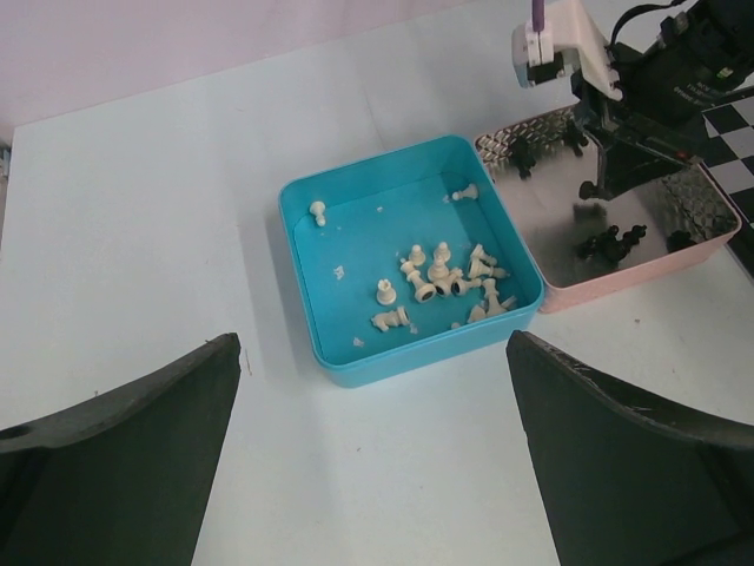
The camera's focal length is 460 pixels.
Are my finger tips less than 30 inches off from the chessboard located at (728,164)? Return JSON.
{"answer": true}

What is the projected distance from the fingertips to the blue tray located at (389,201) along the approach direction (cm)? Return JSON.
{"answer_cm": 27.8}

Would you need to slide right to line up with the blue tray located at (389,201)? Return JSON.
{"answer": true}

